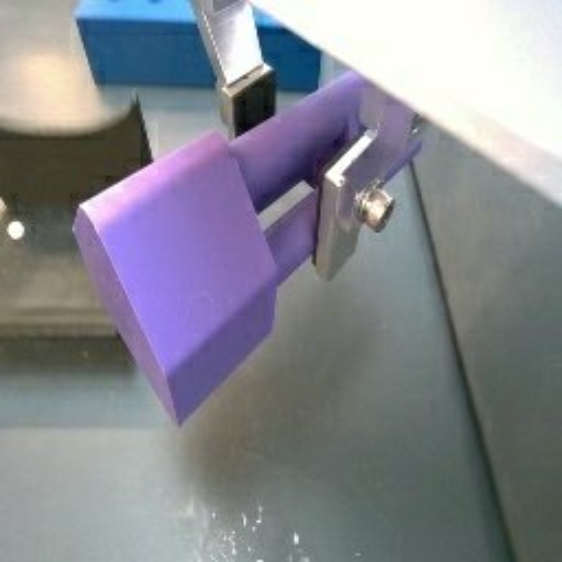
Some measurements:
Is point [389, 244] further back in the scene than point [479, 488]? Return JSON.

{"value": true}

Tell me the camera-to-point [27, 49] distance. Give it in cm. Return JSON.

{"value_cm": 37.0}

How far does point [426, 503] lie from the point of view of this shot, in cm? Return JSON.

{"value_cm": 18.2}

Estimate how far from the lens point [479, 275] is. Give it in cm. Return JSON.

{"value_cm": 21.9}

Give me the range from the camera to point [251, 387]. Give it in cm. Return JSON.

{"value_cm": 20.8}

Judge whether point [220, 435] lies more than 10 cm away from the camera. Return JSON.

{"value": true}

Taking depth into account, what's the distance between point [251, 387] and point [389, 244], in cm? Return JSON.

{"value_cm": 13.4}

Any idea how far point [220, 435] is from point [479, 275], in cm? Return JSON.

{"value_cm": 17.8}

